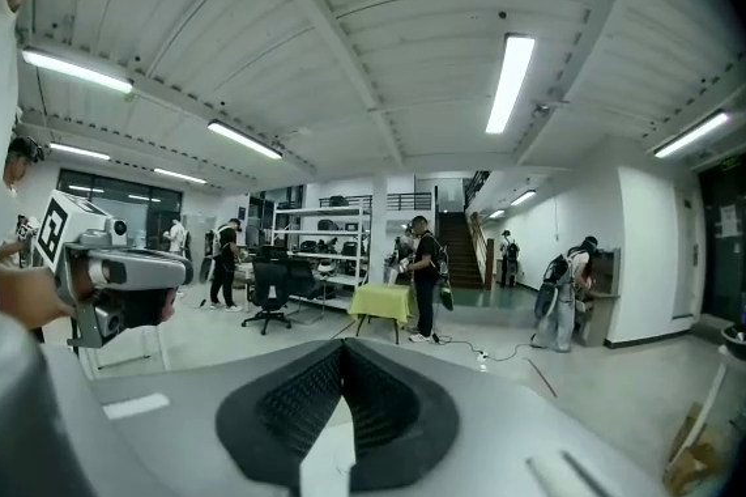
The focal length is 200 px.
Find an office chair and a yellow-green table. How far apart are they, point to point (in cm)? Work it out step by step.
Office chair: pixel (269, 287), depth ≈ 248.8 cm
Yellow-green table: pixel (379, 304), depth ≈ 239.9 cm
Offset across the image ≈ 144.4 cm
Depth offset = 248.8 − 239.9 = 8.9 cm
Straight-line distance = √(offset across the image² + depth offset²) = √(144.4² + 8.9²) = 144.7 cm
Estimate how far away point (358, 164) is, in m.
3.939
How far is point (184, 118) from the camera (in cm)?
217.9
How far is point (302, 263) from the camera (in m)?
2.829
